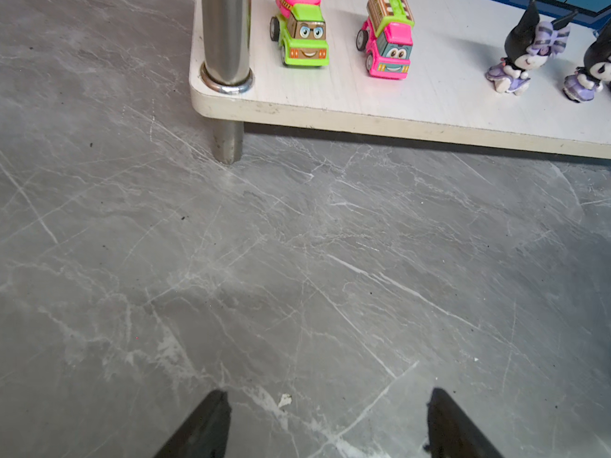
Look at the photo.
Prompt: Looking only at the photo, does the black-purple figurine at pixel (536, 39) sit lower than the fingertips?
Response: nope

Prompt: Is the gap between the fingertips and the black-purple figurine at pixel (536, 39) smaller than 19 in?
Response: yep

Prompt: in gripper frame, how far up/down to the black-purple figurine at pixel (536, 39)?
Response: 4.0 in up

